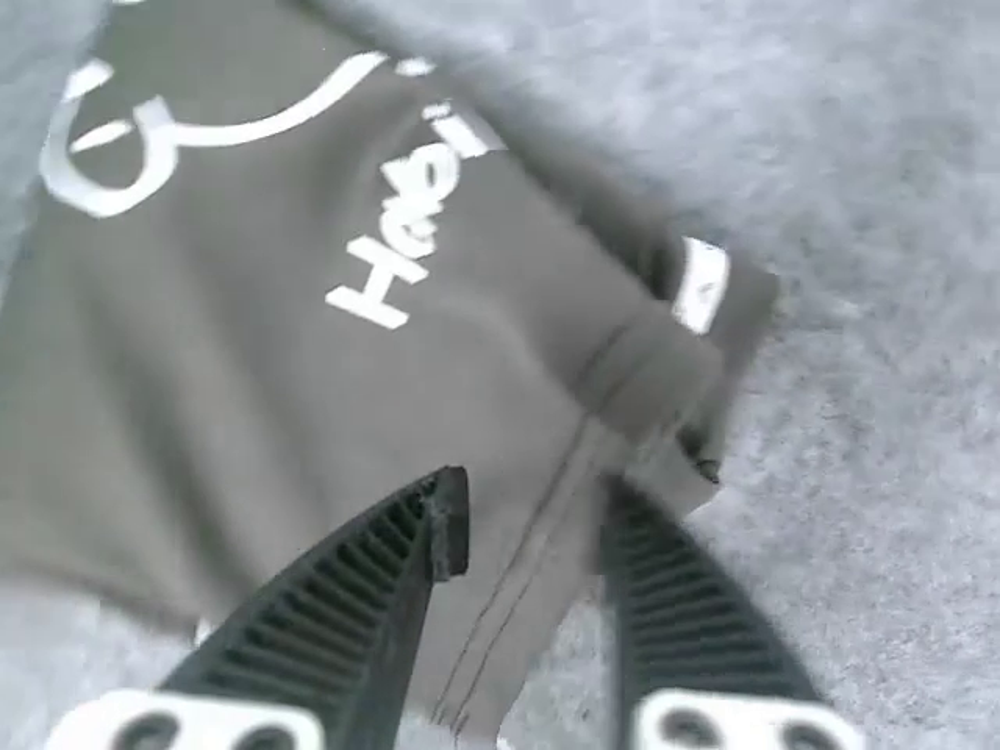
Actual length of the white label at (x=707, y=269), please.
roughly 2.2 centimeters

